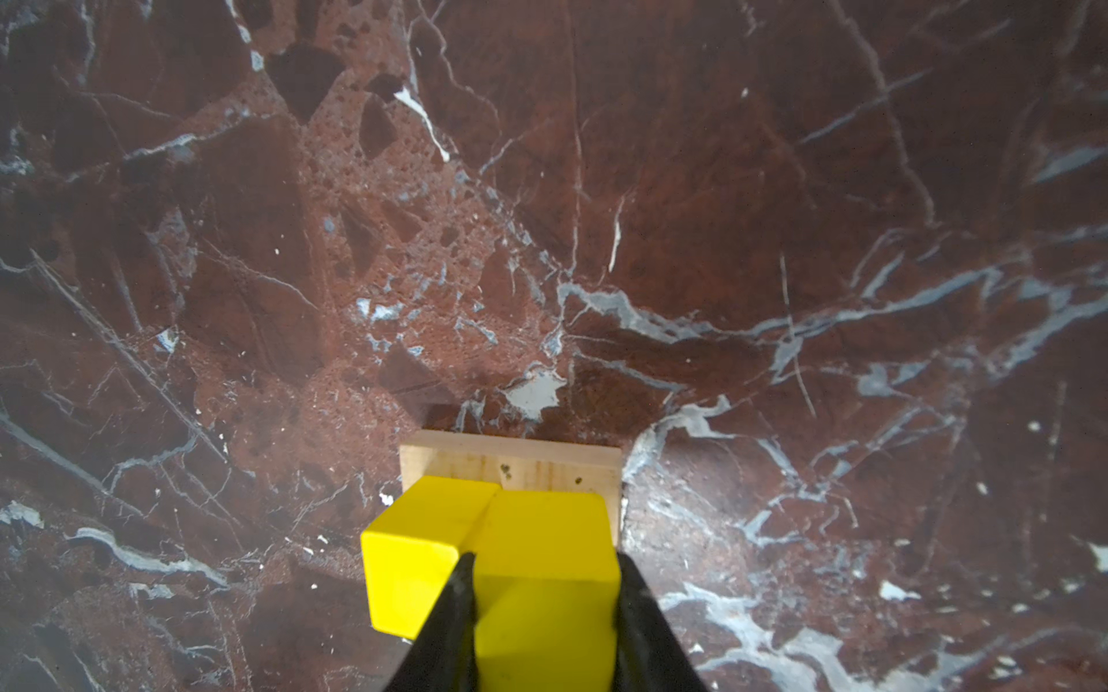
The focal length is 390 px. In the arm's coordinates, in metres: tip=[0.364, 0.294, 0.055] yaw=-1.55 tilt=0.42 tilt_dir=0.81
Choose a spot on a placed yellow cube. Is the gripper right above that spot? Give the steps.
Placed yellow cube: at (544, 568)
Where the gripper would land: (535, 571)
Offset right in the picture ≈ 0.006 m
Offset up in the picture ≈ 0.011 m
Picture right, in the arm's axes = (cos(yaw), sin(yaw)) = (cos(-1.55), sin(-1.55)) = (0.021, -1.000)
Picture up, in the arm's axes = (-sin(yaw), cos(yaw)) = (1.000, 0.021)
Move = offset right · picture right + offset up · picture up = 0.006 · (0.021, -1.000) + 0.011 · (1.000, 0.021) = (0.011, -0.006) m
Target = tip + move = (0.364, 0.294) + (0.011, -0.006) = (0.375, 0.288) m
Distance to move = √(0.011² + (-0.006)²) = 0.013 m
Lined up (within 0.02 m)? 0.013 < 0.02, so yes
